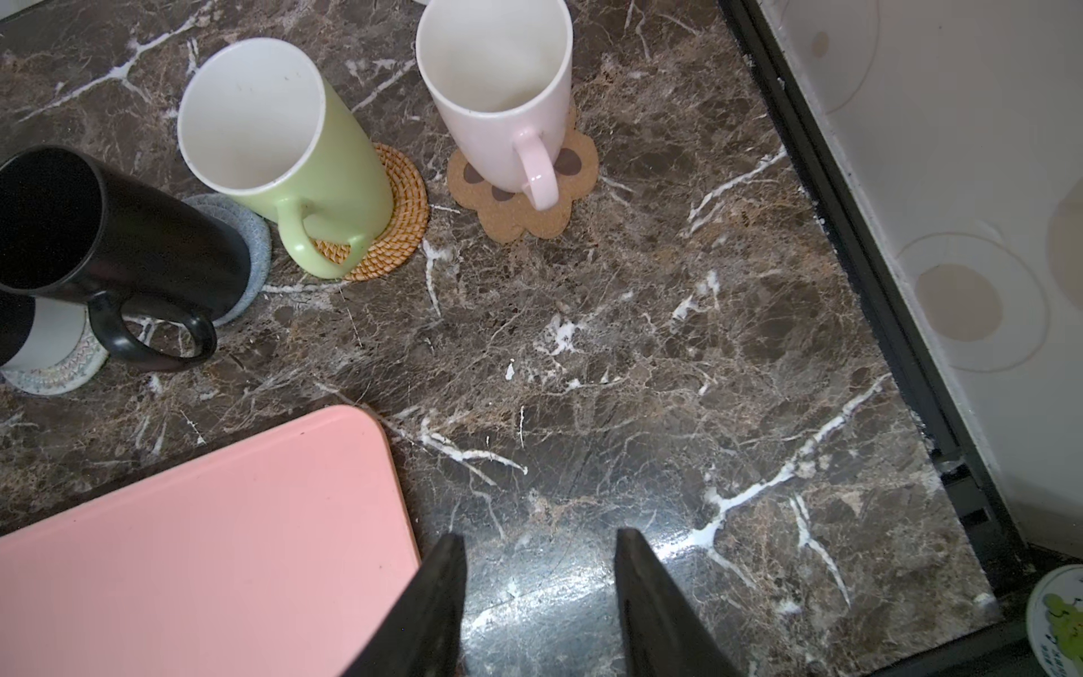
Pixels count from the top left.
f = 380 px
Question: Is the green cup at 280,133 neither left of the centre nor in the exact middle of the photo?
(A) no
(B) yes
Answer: (A)

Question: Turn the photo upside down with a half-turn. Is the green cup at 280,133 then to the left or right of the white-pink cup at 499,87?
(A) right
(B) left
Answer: (A)

